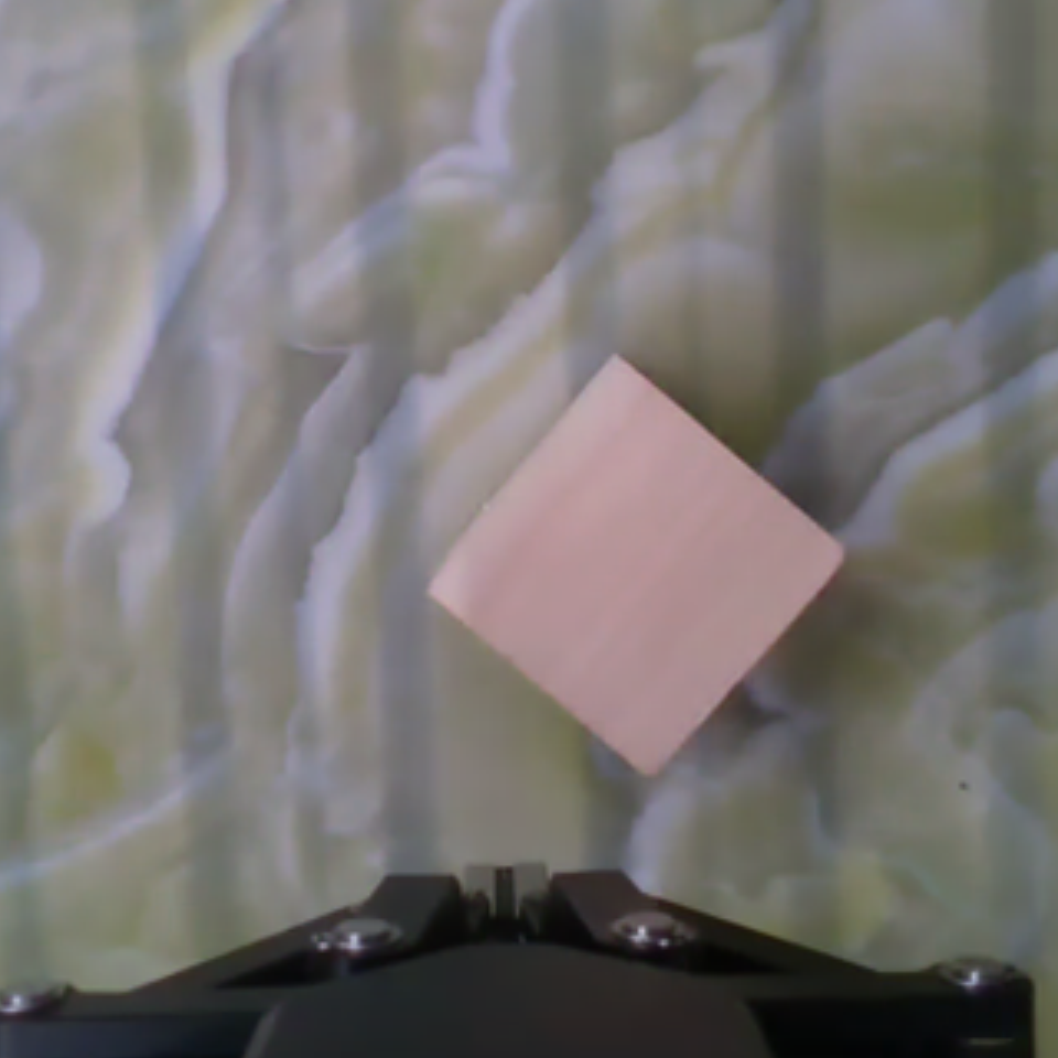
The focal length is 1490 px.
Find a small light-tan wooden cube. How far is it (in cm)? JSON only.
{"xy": [639, 563], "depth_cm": 24.5}
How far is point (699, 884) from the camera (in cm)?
29.8
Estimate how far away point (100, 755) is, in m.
0.298
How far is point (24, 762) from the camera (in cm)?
29.8
